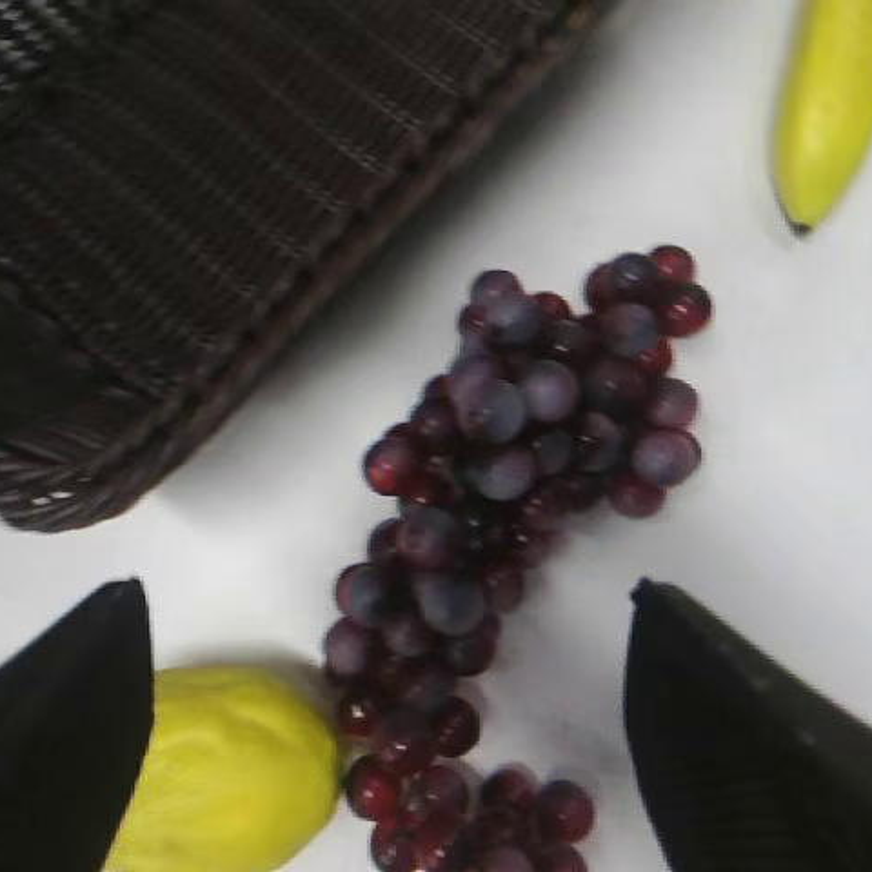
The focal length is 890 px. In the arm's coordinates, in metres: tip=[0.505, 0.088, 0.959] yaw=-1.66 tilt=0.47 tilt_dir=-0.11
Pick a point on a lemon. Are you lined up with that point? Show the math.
Lemon: pixel (235, 791)
Where the gripper would land: (373, 572)
Error right in the image ≈ -0.035 m
Error up in the image ≈ -0.053 m
Image right, in the arm's axes = (cos(yaw), sin(yaw)) = (cos(-1.66), sin(-1.66)) = (-0.089, -0.996)
Image up, in the arm's axes = (-sin(yaw), cos(yaw)) = (0.996, -0.089)
Move = error right × image right + error up × image up = -0.035 × (-0.089, -0.996) + (-0.053) × (0.996, -0.089) = (-0.050, 0.040) m
New position = tip + move = (0.505, 0.088) + (-0.050, 0.040) = (0.455, 0.128) m
Length of the move = √((-0.050)² + 0.040²) = 0.064 m
Lined up (within 0.02 m)? 0.064 ≥ 0.02, so no
